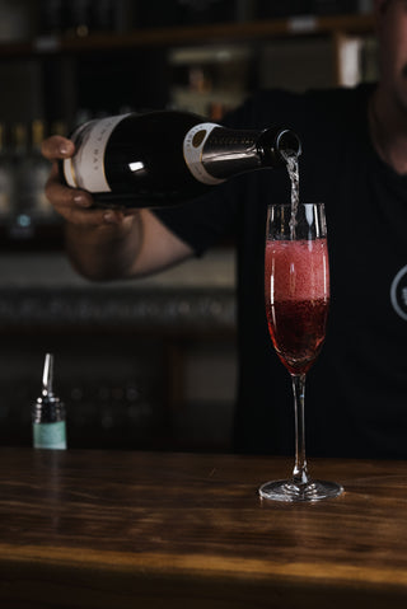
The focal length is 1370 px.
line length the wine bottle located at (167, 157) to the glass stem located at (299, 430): 37.0 cm
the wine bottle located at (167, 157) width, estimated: 9.1 cm
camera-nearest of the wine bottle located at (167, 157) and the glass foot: The glass foot
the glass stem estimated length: 8.7 cm
